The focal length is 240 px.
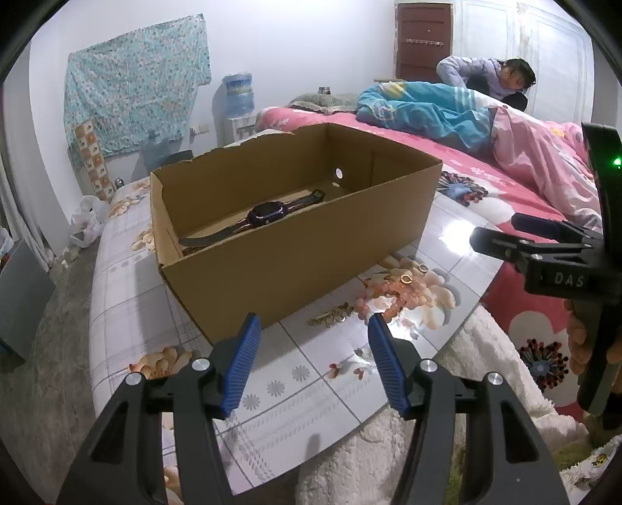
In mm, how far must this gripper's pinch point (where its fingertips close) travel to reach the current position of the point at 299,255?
68

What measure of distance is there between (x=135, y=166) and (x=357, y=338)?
2242 mm

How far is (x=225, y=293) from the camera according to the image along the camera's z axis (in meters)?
0.16

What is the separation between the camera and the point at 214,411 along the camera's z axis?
0.06m

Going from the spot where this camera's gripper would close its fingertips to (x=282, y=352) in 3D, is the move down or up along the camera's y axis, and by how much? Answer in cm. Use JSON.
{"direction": "down", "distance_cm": 4.7}

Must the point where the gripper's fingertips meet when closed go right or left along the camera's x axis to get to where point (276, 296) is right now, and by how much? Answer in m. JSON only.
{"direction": "left", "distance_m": 0.030}

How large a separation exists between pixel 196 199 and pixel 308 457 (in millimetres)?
347

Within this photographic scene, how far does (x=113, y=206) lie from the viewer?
443 millimetres

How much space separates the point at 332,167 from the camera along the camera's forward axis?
426 millimetres

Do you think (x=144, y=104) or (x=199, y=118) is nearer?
(x=144, y=104)

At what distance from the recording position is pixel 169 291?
25.5cm

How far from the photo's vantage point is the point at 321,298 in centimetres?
24.8

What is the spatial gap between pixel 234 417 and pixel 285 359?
7.0cm

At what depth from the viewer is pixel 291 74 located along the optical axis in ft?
5.85

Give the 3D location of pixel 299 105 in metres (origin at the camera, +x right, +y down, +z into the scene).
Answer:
(-0.052, -0.657, 0.850)

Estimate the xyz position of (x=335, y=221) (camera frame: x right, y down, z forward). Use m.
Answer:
(0.019, -0.032, 0.185)

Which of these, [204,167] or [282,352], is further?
[204,167]

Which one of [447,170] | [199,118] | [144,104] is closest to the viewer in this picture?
[447,170]

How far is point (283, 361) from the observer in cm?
19.9

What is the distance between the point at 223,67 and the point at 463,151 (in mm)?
2028

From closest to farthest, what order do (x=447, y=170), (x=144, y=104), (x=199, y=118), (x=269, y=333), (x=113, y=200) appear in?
(x=269, y=333)
(x=447, y=170)
(x=113, y=200)
(x=144, y=104)
(x=199, y=118)

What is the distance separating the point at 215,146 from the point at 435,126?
196.0cm

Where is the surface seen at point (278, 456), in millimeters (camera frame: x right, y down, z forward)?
(-25, 149, 137)

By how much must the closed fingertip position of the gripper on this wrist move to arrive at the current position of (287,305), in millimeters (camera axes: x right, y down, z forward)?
(-22, 6, 90)

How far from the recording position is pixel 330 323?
0.23 metres

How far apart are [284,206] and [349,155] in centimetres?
14.3

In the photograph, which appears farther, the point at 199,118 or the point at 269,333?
the point at 199,118
